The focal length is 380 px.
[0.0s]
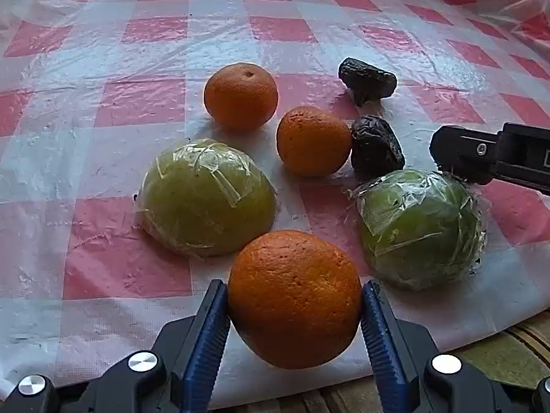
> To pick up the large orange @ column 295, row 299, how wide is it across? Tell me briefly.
Width-wise, the large orange @ column 295, row 299 comes in at 39mm.
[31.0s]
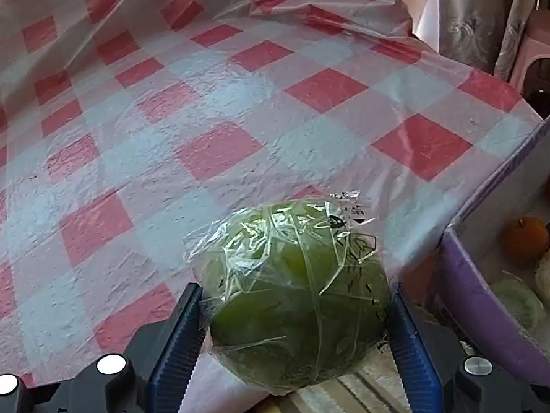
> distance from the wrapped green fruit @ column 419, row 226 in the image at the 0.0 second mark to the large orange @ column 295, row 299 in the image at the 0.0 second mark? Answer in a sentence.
The 3D distance between the wrapped green fruit @ column 419, row 226 in the image at the 0.0 second mark and the large orange @ column 295, row 299 in the image at the 0.0 second mark comes to 74mm.
